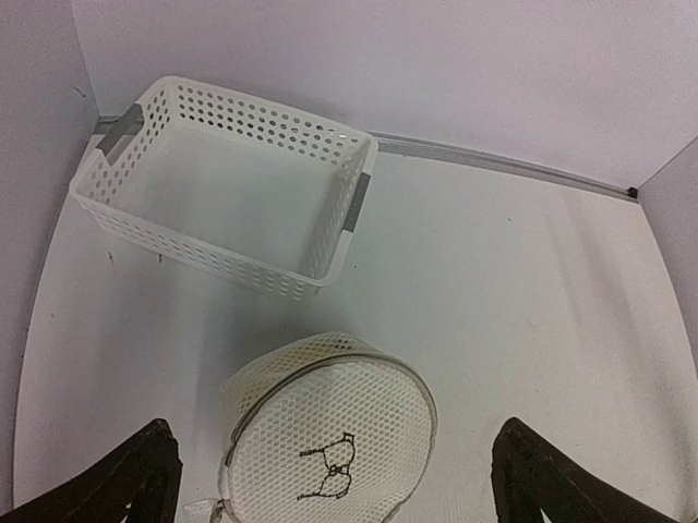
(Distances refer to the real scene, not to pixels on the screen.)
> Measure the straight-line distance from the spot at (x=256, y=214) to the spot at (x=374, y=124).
Approximately 0.251 meters.
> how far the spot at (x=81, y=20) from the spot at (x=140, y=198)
Approximately 0.268 meters.
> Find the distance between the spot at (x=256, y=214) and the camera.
Approximately 0.437 meters.
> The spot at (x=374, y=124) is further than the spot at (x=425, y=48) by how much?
Approximately 0.123 meters.
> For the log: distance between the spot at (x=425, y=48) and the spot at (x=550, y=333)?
Approximately 0.423 meters.
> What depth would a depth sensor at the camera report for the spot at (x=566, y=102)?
Approximately 0.506 meters.
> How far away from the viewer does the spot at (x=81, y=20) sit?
Approximately 0.338 meters.
